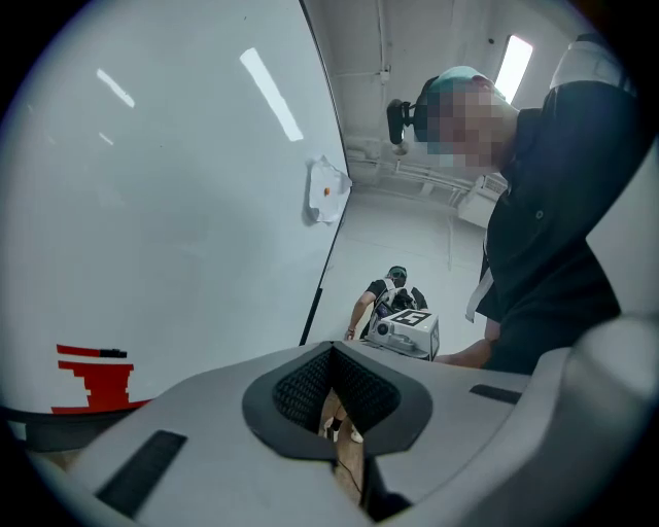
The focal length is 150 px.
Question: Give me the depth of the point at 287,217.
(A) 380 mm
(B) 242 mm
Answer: A

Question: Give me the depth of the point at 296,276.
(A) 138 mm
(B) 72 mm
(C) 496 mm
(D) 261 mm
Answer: C

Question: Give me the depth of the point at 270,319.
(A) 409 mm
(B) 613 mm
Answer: A

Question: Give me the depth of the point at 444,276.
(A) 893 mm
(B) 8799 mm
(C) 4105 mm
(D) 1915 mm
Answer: D

